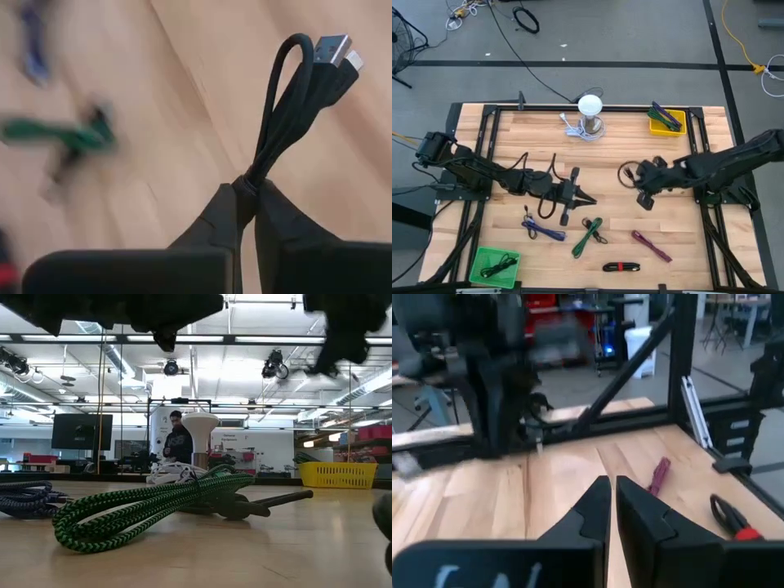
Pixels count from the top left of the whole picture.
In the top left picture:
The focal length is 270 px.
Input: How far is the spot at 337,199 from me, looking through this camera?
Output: 23.5 cm
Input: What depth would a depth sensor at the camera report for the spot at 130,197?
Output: 28.0 cm
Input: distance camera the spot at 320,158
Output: 24.7 cm
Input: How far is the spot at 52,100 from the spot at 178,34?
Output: 17.1 cm
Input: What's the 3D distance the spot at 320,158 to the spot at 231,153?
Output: 8.7 cm
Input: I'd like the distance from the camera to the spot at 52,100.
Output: 33.2 cm
